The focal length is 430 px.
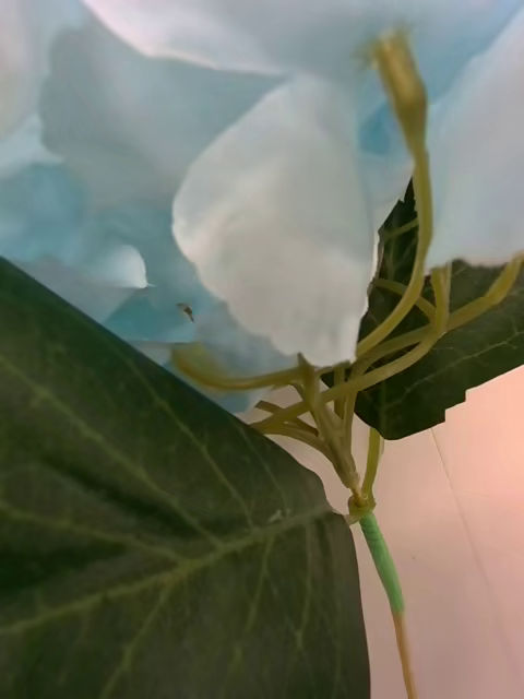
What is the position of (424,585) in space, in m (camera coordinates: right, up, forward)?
(0.056, -0.080, 0.143)

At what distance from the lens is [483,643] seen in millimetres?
154

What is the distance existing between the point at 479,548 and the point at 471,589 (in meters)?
0.015

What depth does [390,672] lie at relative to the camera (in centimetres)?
14.5

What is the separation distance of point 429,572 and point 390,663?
34 mm

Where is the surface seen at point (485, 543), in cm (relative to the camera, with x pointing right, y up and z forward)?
(7.9, -6.7, 14.8)

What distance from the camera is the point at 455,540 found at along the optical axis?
5.67 inches

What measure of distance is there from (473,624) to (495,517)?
0.134 feet

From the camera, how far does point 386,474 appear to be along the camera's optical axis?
0.437 feet

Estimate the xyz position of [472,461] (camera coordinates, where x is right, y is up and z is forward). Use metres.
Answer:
(0.070, -0.037, 0.141)

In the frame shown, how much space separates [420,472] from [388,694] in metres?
0.080

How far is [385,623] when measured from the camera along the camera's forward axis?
14.1cm

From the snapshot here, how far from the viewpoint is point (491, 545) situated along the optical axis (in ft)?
0.487

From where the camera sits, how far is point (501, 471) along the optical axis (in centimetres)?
14.5

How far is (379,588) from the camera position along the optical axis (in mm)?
138

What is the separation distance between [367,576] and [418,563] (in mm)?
19

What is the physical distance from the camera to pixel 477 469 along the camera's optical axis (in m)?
0.142
